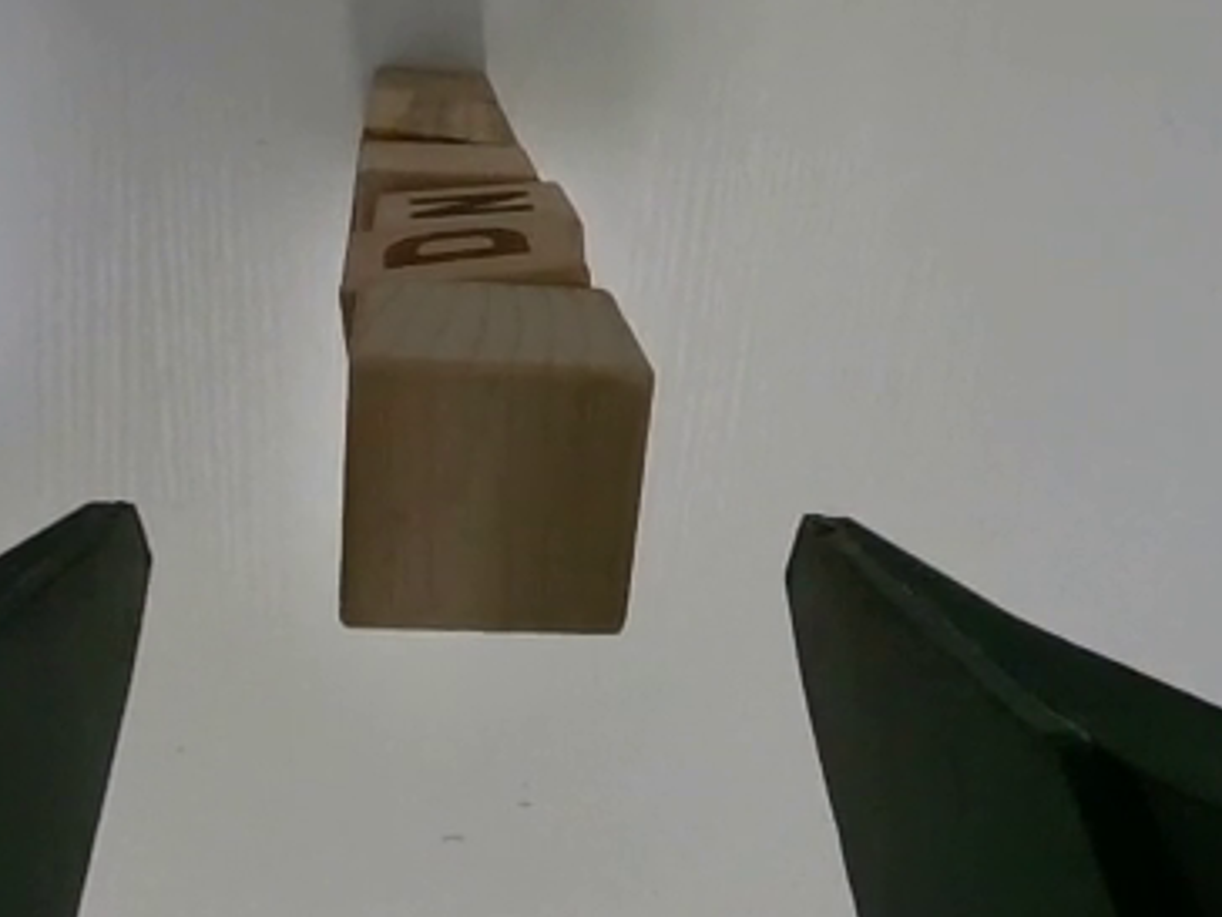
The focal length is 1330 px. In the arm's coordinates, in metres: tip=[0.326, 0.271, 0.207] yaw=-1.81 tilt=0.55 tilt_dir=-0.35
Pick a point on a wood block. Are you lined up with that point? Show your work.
Wood block: at (498, 414)
Going straight down, the gripper lands at: (456, 547)
Offset right in the image: about 0.004 m
Offset up in the image: about 0.019 m
Image right, in the arm's axes = (cos(yaw), sin(yaw)) = (cos(-1.81), sin(-1.81)) = (-0.237, -0.972)
Image up, in the arm's axes = (-sin(yaw), cos(yaw)) = (0.972, -0.237)
Move = offset right * image right + offset up * image up = 0.004 * (-0.237, -0.972) + 0.019 * (0.972, -0.237) = (0.018, -0.008) m
Target = tip + move = (0.326, 0.271) + (0.018, -0.008) = (0.344, 0.263) m
Length of the move = sqrt(0.018^2 + (-0.008)^2) = 0.01970 m
Lined up (within 0.02 m)? 0.01970 < 0.02, so yes
